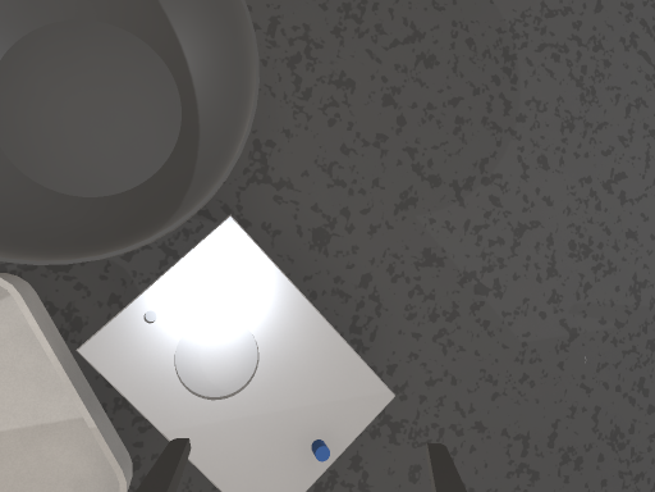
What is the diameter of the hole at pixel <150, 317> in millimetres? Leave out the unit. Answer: 5
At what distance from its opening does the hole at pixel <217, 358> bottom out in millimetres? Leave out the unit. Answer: 4
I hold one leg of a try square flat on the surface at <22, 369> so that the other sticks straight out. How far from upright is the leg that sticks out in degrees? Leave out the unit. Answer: 0
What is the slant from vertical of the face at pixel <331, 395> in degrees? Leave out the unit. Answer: 90
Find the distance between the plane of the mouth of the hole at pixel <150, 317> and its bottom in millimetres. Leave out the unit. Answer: 5
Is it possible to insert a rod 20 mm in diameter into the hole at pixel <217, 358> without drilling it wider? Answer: Yes.
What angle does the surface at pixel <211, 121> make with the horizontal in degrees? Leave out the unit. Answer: 51
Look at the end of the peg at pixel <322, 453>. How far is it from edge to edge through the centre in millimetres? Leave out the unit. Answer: 6
